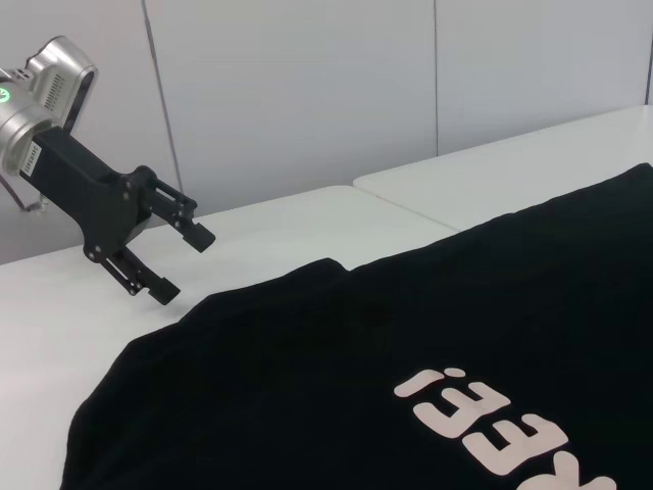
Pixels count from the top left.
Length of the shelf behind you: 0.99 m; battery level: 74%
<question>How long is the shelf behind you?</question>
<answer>0.99 m</answer>
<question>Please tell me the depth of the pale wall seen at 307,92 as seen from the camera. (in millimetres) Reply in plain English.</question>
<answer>The camera sees the pale wall seen at 307,92 at a depth of 855 mm.</answer>
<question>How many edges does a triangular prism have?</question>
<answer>A triangular prism has nine edges.</answer>
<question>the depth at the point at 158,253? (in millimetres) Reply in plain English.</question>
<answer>The range from the camera to the point at 158,253 is 663 mm.</answer>
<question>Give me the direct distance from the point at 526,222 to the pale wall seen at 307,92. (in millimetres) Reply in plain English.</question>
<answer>The straight-line distance between the point at 526,222 and the pale wall seen at 307,92 is 373 mm.</answer>
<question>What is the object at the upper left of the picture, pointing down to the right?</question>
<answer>It is a robotic gripper with two black fingers on the end of a silver arm.</answer>
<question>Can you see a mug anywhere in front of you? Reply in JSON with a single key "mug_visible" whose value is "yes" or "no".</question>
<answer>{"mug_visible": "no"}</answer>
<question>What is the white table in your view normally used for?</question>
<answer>Holding things and working on</answer>
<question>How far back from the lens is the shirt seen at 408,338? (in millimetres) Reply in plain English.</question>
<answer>The shirt seen at 408,338 appears at a camera distance of 449 mm.</answer>
